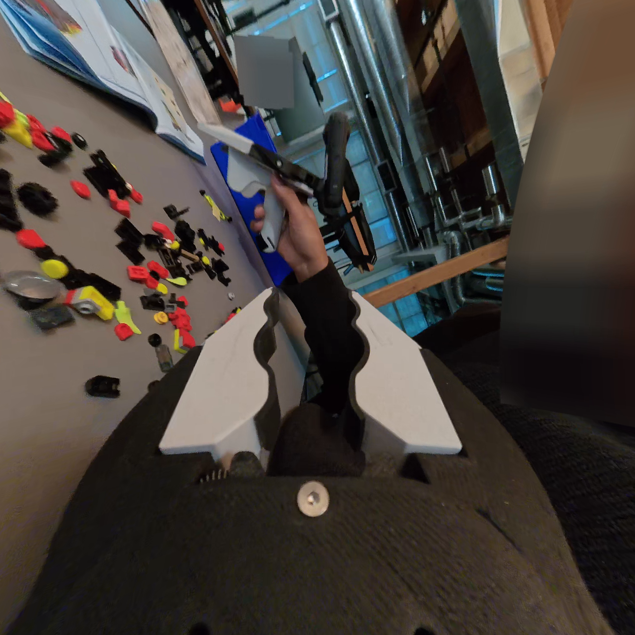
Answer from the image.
The point at x=435, y=440 and the point at x=31, y=304: which of them is farther from the lens? Tell me briefly.
Answer:
The point at x=31, y=304 is more distant.
How far does the point at x=379, y=8 lie from the point of view of this shot? Answer in centimetres. Tell me briefly.
Answer:
About 378.3 cm.
Estimate depth: the grey table near x=51, y=412. Answer in centimetres. Tell me briefly.
Answer:
Roughly 9.9 cm.
From this vantage point, how far off is the point at x=498, y=46? Answer in centimetres. Tell me briefly.
Answer:
Estimated at 203.0 cm.
